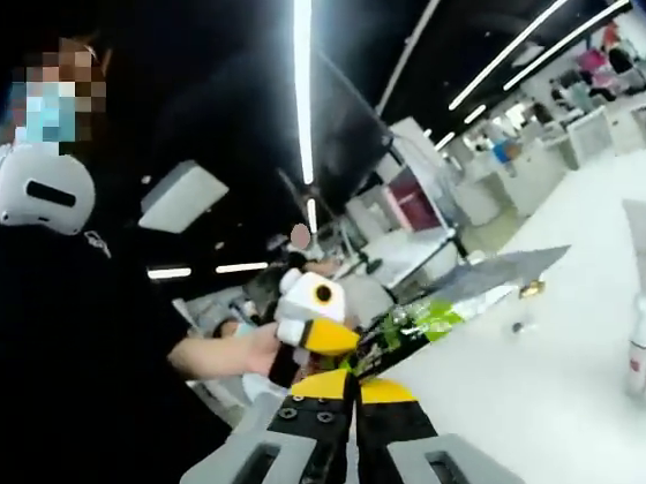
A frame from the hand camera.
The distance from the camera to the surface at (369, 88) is 3228 mm.
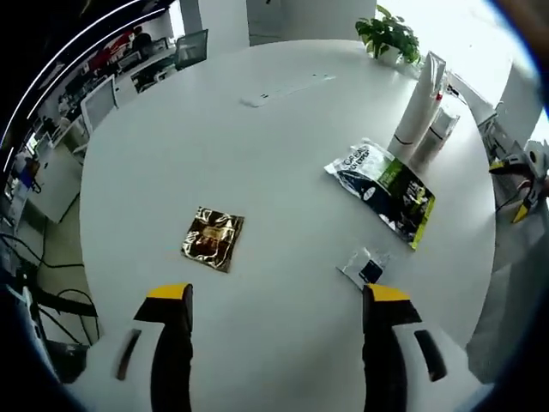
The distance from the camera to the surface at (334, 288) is 160 mm.
